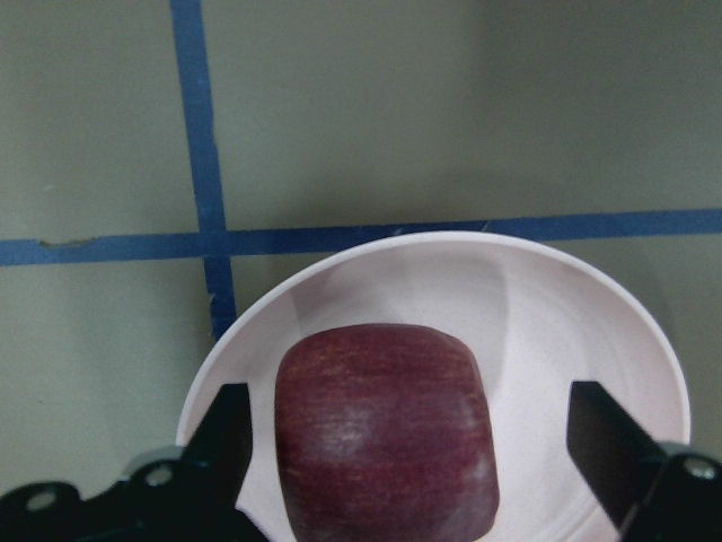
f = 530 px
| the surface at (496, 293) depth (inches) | 8 |
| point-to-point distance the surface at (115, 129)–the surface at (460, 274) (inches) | 5 |
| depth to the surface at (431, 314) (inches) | 8 |
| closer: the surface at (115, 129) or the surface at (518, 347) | surface at (115, 129) |
